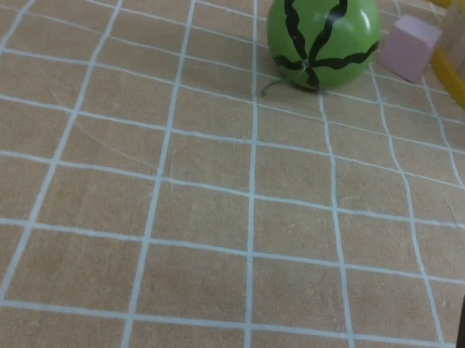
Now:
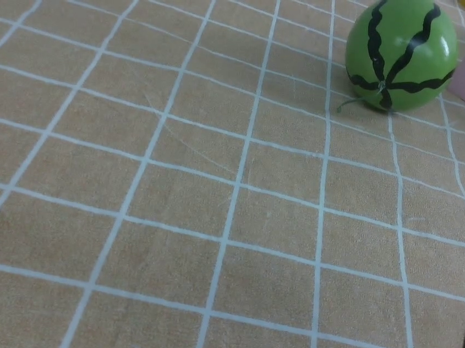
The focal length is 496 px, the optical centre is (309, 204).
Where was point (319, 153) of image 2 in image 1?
[246, 139]
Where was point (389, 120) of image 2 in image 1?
[320, 99]
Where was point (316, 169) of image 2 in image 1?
[244, 155]
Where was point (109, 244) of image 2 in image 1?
[17, 255]
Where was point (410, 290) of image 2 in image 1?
[347, 270]
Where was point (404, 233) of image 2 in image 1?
[340, 213]
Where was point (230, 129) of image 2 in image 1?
[148, 121]
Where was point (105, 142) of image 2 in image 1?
[9, 147]
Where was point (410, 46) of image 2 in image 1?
[328, 21]
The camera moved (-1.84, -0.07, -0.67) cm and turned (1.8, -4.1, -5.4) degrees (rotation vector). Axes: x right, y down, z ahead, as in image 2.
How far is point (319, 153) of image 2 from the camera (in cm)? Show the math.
Same point in image 1: (246, 139)
Lens distortion: small
Without the rotation = (246, 139) rotated by (-1.8, 4.1, 5.4) degrees = (288, 151)
Shift in x = 288 − 319 = -31 px
Pixels from centre = 288 − 309 = -21 px
Depth = (focal length × move right − pixels from centre × move ahead) / shift = (496 × (-1.84) − (-21) × (-0.67)) / (-31) = (-912.64 − 14.07) / (-31) = -926.71 / (-31) = 29.9 cm
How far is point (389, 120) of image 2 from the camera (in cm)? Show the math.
Same point in image 1: (320, 99)
Lens distortion: small
Without the rotation = (320, 99) rotated by (-1.8, 4.1, 5.4) degrees = (365, 118)
Shift in x = 365 − 389 = -24 px
Pixels from centre = 365 − 309 = 56 px
Depth = (focal length × move right − pixels from centre × move ahead) / shift = (496 × (-1.84) − 56 × (-0.67)) / (-24) = (-912.64 − (-37.52)) / (-24) = -875.12 / (-24) = 36.5 cm
